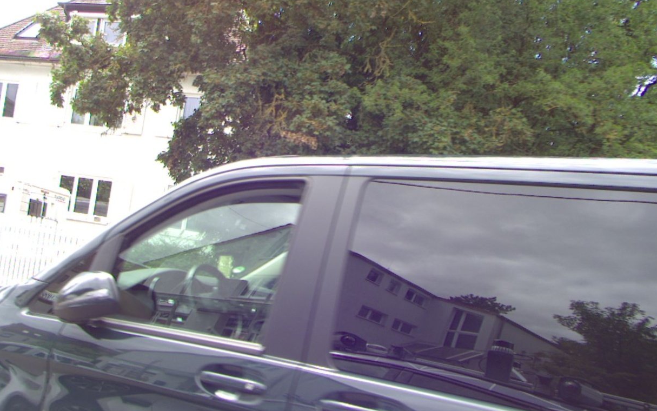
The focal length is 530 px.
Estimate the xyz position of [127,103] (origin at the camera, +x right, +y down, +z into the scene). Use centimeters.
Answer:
(-297, -145, 769)

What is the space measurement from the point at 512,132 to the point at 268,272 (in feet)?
13.2

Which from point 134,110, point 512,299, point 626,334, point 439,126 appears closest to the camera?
point 512,299

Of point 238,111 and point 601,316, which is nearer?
point 601,316

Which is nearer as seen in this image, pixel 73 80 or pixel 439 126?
pixel 439 126

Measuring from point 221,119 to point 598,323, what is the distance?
17.4ft

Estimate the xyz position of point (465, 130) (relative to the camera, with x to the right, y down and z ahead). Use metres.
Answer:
(1.46, -0.77, 6.05)

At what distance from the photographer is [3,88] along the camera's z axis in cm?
1820

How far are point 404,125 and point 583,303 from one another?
15.8 feet

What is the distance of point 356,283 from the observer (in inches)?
63.7

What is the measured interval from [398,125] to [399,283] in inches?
196

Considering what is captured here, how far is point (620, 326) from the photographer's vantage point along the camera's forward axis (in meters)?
1.44

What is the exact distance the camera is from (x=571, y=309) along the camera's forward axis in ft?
4.72

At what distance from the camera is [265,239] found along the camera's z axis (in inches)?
133

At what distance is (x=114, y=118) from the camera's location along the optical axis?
7.93 m

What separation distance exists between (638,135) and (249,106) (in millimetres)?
4132

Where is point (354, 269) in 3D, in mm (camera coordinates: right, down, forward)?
(73, 180, 1564)

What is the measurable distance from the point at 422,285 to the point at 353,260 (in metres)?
0.27

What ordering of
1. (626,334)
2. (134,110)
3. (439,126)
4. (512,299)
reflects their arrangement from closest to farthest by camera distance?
(512,299)
(626,334)
(439,126)
(134,110)

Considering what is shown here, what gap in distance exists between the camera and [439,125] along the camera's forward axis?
6.02 metres

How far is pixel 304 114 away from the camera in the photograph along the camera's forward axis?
609cm

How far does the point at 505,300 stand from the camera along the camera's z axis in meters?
1.39

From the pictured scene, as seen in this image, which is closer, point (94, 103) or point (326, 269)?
point (326, 269)
